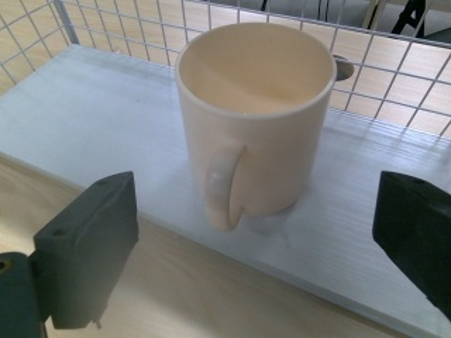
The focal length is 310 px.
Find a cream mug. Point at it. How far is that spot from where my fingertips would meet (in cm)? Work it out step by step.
Where the fingertips would meet: pixel (251, 192), depth ≈ 11.2 cm
Cream mug: pixel (255, 68), depth ≈ 19.6 cm
Ahead = object depth - fingertip depth = 19.6 - 11.2 = 8.4 cm
Right of the fingertips ≈ 0.9 cm
Down from the fingertips ≈ -7.3 cm
Distance = √(ahead² + right² + down²) = √(8.4² + 0.9² + (-7.3)²) = 11.2 cm
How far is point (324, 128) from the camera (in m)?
0.252
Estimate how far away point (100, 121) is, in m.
0.268
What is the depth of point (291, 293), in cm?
18.7
